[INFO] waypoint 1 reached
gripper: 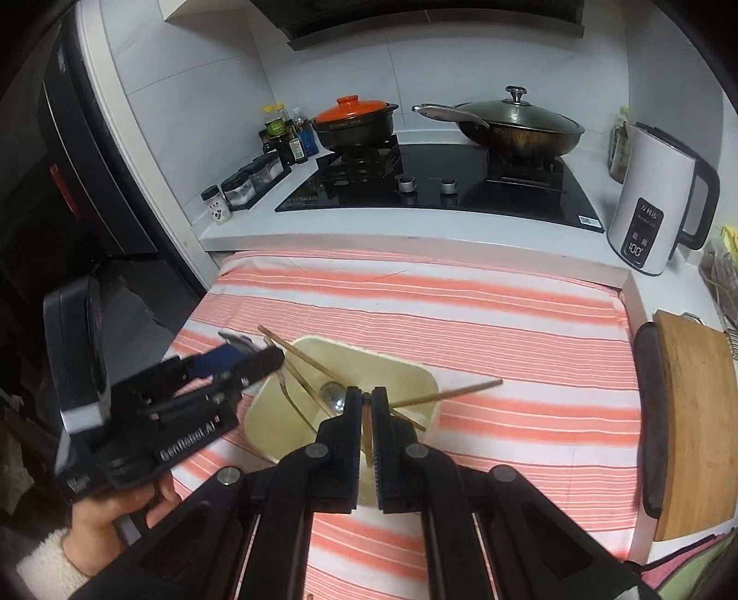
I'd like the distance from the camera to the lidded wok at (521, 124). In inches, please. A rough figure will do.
15 inches or so.
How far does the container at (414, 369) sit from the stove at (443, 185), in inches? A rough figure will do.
Looks like 17 inches.
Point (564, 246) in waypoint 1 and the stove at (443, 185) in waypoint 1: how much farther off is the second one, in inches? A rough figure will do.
5 inches more distance.
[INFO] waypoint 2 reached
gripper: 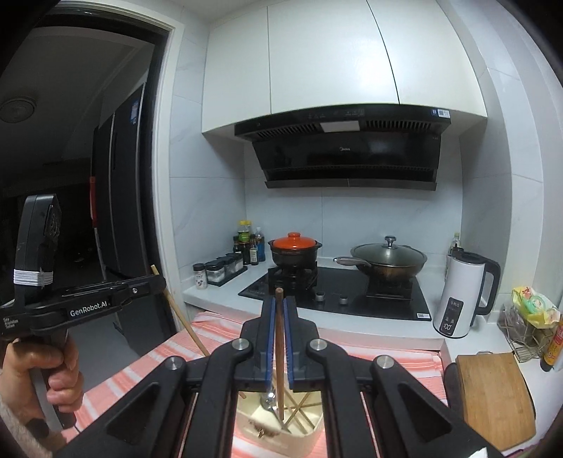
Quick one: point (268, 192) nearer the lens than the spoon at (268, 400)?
no
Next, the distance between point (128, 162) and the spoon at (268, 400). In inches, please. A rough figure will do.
Just about 45 inches.
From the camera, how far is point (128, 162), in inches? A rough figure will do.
I'd estimate 33 inches.
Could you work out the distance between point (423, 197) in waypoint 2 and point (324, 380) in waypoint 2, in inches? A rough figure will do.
About 45 inches.
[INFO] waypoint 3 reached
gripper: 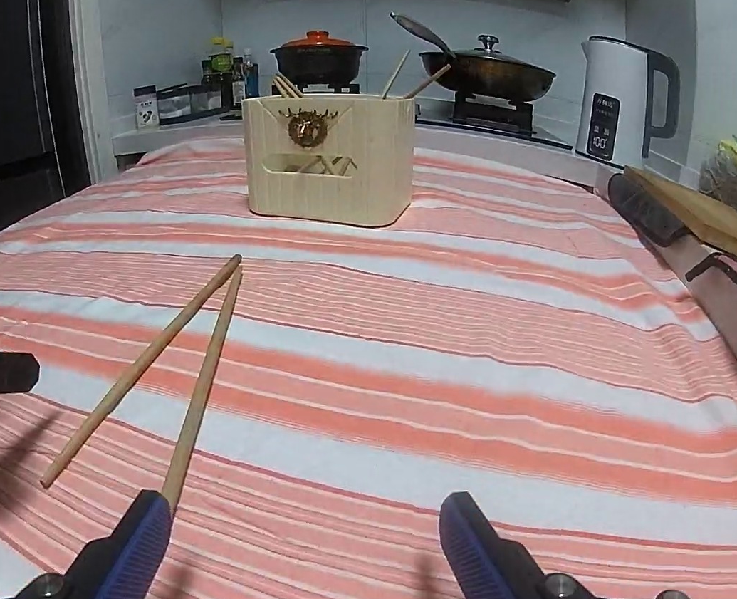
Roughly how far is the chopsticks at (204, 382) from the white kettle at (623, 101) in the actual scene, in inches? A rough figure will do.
It comes to 31 inches.
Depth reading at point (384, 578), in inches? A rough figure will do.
Maybe 5 inches.
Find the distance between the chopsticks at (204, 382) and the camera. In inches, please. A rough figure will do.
I'd estimate 8 inches.
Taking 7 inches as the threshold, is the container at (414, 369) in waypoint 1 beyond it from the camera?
yes
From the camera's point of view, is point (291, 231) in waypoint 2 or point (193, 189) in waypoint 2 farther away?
Farther: point (291, 231) in waypoint 2
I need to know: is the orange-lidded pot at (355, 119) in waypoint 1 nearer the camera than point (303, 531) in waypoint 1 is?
no
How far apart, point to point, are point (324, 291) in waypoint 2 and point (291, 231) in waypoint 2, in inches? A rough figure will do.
Looks like 19 inches.
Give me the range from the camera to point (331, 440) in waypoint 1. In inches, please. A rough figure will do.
That's 3 inches.
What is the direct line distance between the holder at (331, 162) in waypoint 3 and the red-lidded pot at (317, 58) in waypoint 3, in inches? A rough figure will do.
Looks like 28 inches.
